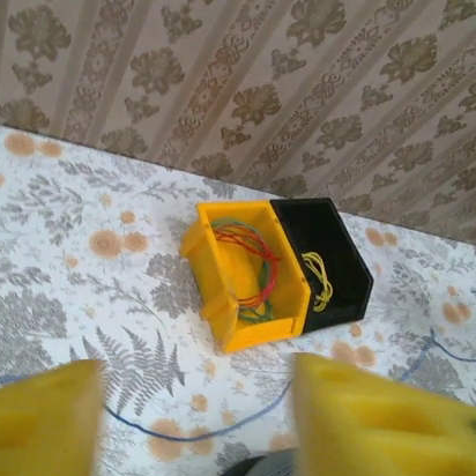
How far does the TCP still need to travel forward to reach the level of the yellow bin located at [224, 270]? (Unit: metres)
The yellow bin located at [224, 270] lies ahead of the gripper tips, along the gripper axis, by 0.378 metres.

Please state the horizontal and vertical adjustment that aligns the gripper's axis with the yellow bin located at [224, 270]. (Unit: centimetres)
To line the gripper up with the yellow bin located at [224, 270] in its own frame, it should move 4.4 centimetres right and 22.0 centimetres down.

